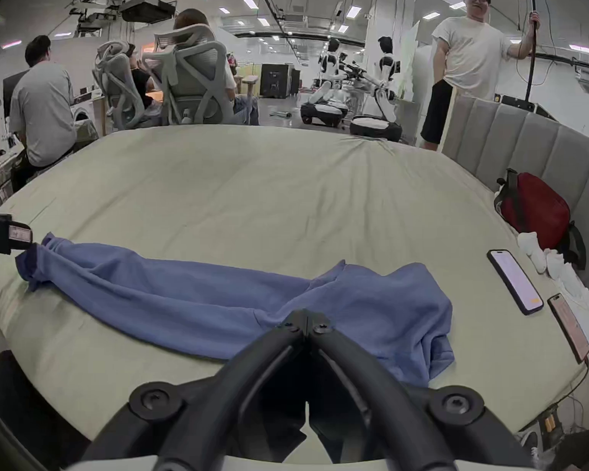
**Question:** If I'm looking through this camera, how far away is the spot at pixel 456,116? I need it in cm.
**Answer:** 75.5

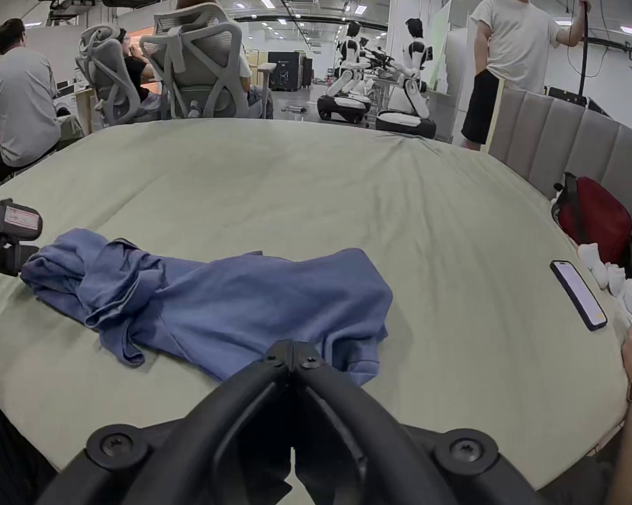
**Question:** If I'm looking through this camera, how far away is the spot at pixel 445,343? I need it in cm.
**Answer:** 22.8

